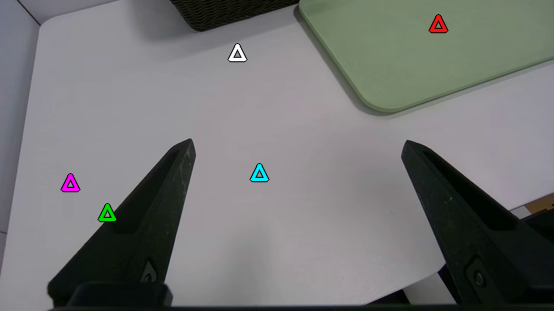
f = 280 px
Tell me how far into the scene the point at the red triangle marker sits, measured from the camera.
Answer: 40.8 centimeters.
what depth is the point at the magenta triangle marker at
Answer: 32.6 centimeters.
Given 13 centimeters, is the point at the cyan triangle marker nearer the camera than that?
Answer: No.
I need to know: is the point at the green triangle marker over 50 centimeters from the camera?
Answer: No.
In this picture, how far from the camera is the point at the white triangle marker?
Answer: 41.7 centimeters.
